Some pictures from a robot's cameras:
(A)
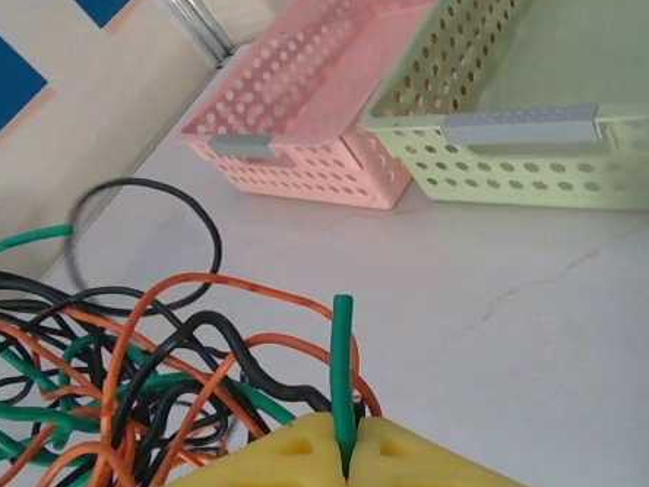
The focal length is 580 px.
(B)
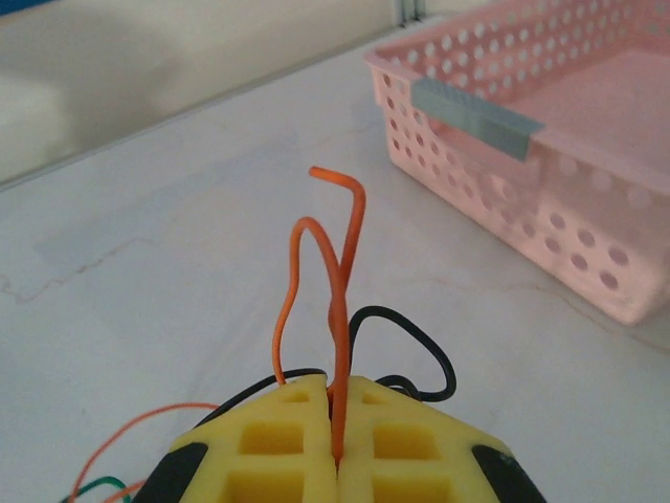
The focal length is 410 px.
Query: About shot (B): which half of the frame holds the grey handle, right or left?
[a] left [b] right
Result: b
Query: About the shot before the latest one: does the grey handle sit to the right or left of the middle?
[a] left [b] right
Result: b
